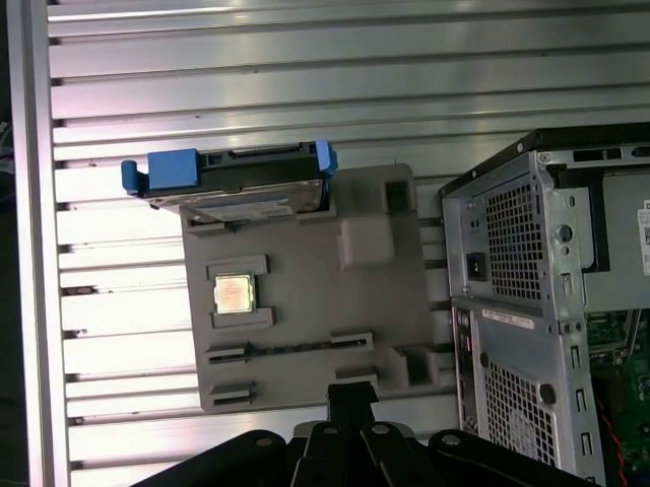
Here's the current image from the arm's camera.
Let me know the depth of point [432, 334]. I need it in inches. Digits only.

14.6

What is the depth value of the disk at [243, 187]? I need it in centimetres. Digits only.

22.3

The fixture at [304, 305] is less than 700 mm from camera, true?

yes

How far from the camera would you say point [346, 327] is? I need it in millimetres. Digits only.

368

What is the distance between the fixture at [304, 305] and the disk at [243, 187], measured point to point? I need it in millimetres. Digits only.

170

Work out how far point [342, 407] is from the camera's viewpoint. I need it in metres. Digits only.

0.135

